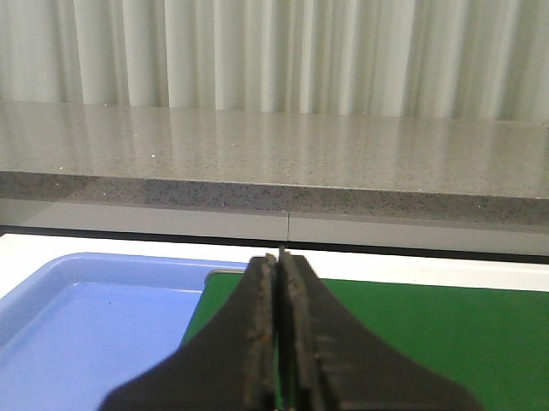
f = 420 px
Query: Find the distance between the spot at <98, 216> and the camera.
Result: roughly 0.611 m
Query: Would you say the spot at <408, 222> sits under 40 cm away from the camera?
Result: no
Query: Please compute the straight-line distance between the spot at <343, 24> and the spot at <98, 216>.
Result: roughly 0.746 m
